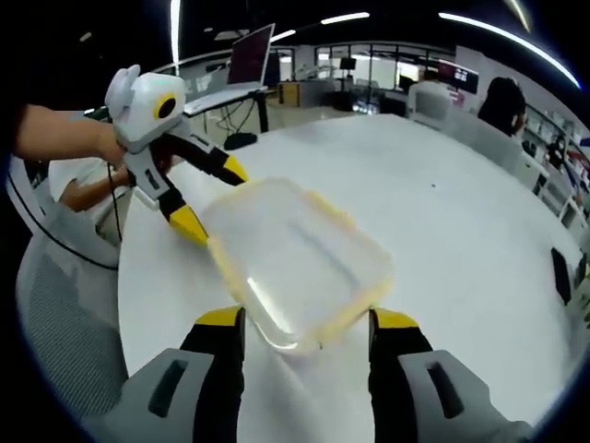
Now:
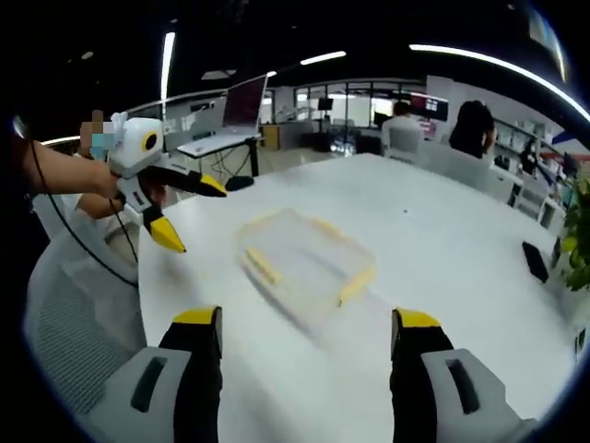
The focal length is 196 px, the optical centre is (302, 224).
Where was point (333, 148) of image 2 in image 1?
[355, 108]
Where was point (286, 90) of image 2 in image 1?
[306, 49]
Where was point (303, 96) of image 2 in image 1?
[325, 55]
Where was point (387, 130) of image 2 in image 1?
[414, 94]
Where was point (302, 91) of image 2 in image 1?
[324, 51]
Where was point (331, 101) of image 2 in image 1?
[354, 61]
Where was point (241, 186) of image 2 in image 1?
[243, 145]
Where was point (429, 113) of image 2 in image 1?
[457, 83]
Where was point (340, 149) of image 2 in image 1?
[363, 110]
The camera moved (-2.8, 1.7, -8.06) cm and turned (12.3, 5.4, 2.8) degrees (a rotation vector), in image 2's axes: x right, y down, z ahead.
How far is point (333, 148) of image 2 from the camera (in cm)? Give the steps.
Same point in image 1: (355, 108)
Lens distortion: too large to triangulate
Depth ≈ 482.1 cm
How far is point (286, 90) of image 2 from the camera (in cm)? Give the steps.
Same point in image 1: (306, 49)
Lens distortion: too large to triangulate
Depth ≈ 497.7 cm
